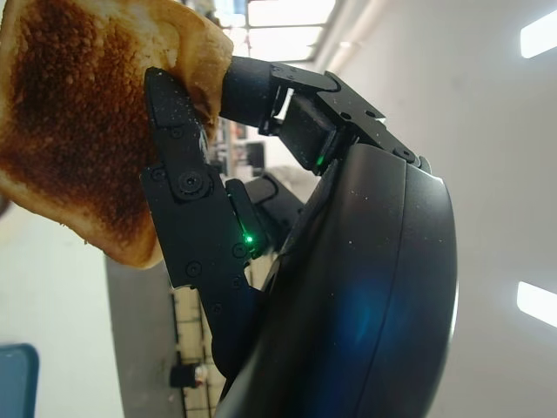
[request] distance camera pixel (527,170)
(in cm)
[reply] Approximately 122.4cm.
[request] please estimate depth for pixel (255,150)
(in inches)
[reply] Around 121.9in.
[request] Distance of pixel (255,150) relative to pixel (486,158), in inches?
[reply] roughly 86.1in
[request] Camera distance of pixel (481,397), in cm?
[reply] Roughly 144.8cm from the viewpoint.
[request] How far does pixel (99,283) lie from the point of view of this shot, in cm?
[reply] 51.0cm.
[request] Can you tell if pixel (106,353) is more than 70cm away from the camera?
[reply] no
